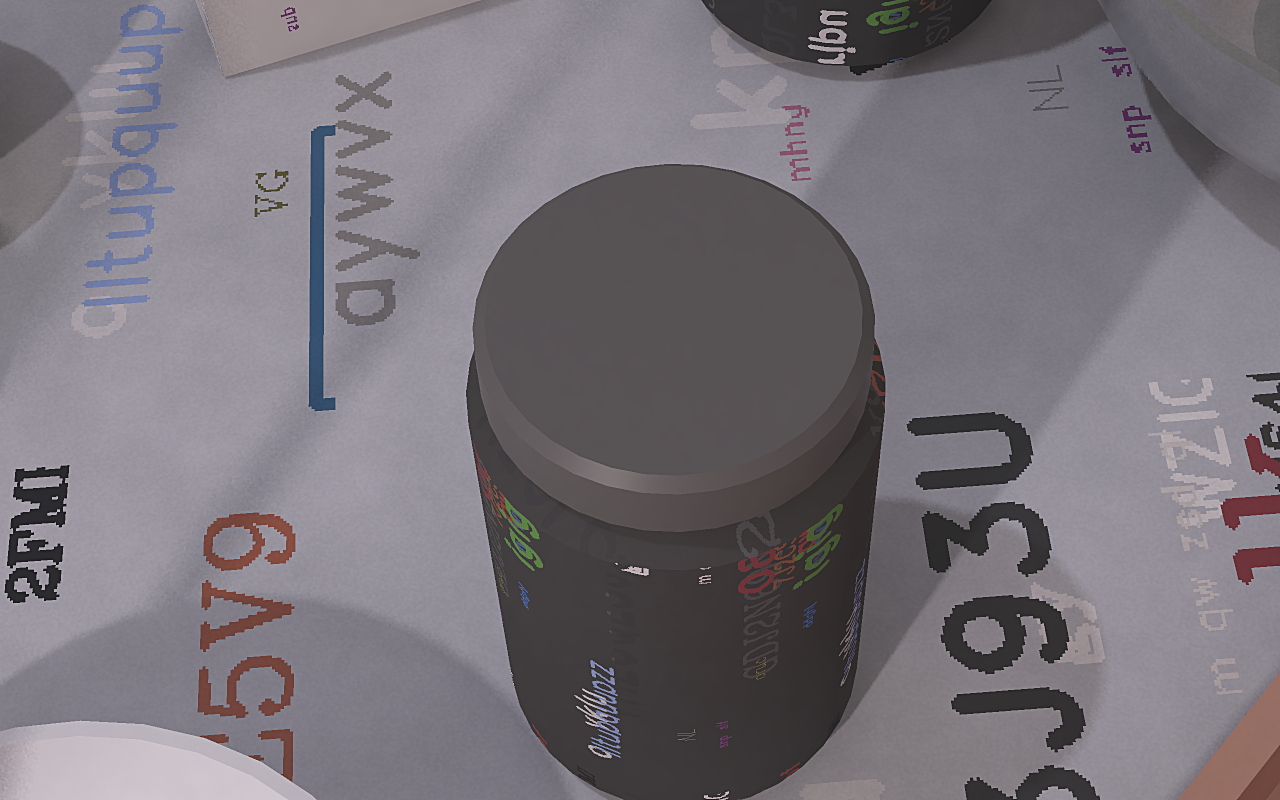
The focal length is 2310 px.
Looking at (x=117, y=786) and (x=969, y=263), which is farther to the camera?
(x=969, y=263)

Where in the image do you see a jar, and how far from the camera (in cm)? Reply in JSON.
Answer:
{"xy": [678, 476], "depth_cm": 33.6}

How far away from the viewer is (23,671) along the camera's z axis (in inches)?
17.84

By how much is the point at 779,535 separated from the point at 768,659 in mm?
38

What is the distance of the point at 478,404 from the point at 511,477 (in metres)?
0.01

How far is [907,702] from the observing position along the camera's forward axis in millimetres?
444

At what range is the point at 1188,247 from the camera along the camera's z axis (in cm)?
50.1

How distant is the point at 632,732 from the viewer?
0.40m

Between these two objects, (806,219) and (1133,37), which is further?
(1133,37)

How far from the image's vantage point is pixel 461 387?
0.49 m

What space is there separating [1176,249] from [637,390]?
197mm

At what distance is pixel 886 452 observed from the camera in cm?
47.5

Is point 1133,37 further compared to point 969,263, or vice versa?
point 969,263

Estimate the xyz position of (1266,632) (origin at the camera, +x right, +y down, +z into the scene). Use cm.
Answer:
(12.2, 4.5, 45.0)

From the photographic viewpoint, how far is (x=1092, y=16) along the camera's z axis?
538 millimetres

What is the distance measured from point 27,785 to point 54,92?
18.5 cm

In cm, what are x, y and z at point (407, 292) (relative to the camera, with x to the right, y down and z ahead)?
(-5.0, -2.3, 50.0)

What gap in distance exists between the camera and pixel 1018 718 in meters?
0.44
